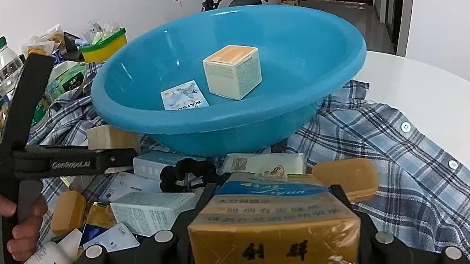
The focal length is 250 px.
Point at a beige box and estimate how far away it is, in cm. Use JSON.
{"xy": [232, 70], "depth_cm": 31.5}
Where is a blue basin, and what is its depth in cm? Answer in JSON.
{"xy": [311, 52], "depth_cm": 36.2}
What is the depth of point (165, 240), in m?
0.07
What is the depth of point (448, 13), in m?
1.07
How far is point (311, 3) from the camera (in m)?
3.60
